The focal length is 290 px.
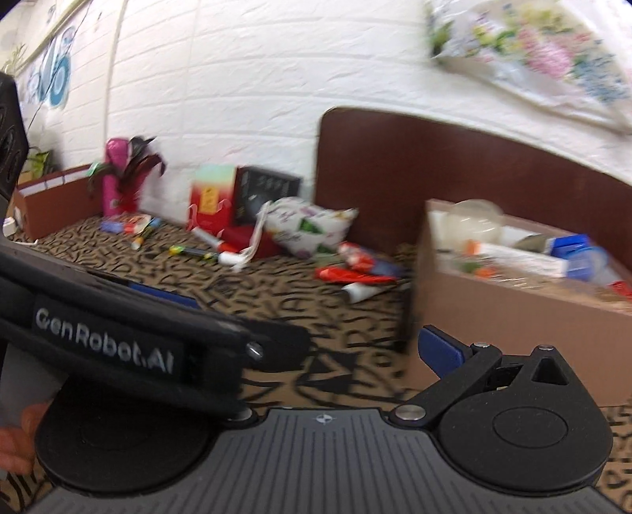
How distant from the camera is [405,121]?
40.4 cm

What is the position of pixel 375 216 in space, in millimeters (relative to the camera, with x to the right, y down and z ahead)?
(82, -62, 467)

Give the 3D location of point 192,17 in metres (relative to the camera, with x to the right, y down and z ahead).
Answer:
(-0.288, -0.522, 0.442)

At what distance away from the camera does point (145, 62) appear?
20.10 inches

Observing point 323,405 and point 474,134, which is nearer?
point 323,405

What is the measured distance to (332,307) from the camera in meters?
0.343

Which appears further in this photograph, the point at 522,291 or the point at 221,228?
the point at 221,228

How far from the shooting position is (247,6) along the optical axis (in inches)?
16.15

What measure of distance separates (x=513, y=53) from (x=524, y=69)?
0.030 meters

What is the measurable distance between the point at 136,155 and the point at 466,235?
0.655m

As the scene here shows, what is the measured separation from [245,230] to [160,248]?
15.1cm

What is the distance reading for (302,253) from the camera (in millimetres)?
452

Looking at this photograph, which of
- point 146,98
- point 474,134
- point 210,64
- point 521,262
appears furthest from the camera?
point 146,98

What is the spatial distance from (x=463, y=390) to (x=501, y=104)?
1.545 ft

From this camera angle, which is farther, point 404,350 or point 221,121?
point 221,121

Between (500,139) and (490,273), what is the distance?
275mm

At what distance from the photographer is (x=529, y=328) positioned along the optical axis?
0.583 ft

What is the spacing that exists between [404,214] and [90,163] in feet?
2.839

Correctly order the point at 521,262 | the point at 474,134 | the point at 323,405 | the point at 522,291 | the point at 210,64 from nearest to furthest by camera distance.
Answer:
the point at 522,291 < the point at 323,405 < the point at 521,262 < the point at 474,134 < the point at 210,64

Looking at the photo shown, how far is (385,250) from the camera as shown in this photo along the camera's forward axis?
0.479m

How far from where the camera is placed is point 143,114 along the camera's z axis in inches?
21.99

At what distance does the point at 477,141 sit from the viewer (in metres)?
0.378

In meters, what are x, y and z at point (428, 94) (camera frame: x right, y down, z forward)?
(0.164, -0.250, 0.393)
